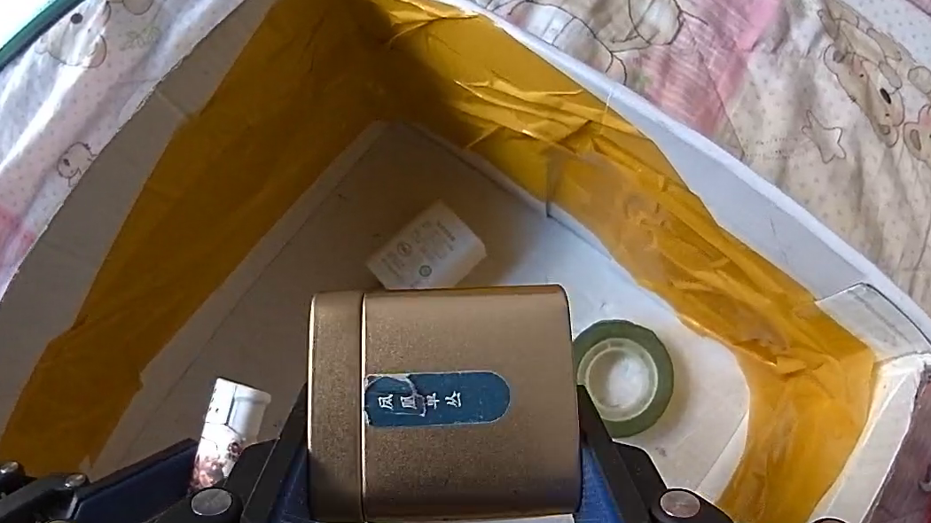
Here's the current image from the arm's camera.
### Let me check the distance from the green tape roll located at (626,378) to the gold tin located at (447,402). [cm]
Around 14.5cm.

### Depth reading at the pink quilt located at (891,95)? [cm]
About 23.9cm from the camera.

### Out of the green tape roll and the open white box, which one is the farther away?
The green tape roll is further.

